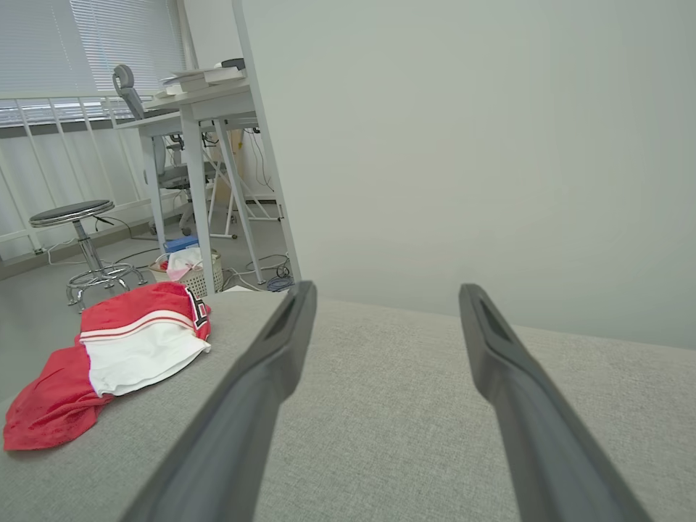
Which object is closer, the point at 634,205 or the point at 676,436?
the point at 676,436

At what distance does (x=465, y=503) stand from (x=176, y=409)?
0.961 feet

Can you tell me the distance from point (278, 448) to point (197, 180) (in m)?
1.147

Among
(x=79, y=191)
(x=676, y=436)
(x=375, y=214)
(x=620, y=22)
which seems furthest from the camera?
(x=79, y=191)

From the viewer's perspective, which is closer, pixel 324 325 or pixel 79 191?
pixel 324 325

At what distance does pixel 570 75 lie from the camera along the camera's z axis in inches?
18.50

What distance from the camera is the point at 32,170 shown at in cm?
255.7

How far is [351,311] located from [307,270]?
41.7 cm

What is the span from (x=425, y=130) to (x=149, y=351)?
1.762 ft

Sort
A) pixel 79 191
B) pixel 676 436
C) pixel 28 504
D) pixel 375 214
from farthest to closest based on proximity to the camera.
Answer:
pixel 79 191, pixel 375 214, pixel 28 504, pixel 676 436

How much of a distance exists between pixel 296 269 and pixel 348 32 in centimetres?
55.5

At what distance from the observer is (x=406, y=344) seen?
41.7cm

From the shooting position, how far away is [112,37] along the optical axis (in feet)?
9.419

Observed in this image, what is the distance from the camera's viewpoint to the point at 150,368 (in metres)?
0.432

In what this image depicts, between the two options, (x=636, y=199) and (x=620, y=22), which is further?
(x=636, y=199)

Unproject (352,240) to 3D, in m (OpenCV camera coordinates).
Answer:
(0.011, -0.046, 0.805)

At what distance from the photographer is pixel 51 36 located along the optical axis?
100.34 inches

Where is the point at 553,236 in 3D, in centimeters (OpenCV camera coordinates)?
(34.3, -4.0, 56.7)

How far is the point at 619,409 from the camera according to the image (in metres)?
0.277

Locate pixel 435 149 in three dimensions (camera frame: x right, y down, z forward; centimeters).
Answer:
(15.5, -19.8, 62.0)

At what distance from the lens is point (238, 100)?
3.277 ft

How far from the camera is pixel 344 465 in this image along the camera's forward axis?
27.6 centimetres

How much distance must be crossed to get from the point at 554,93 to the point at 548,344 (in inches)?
14.27
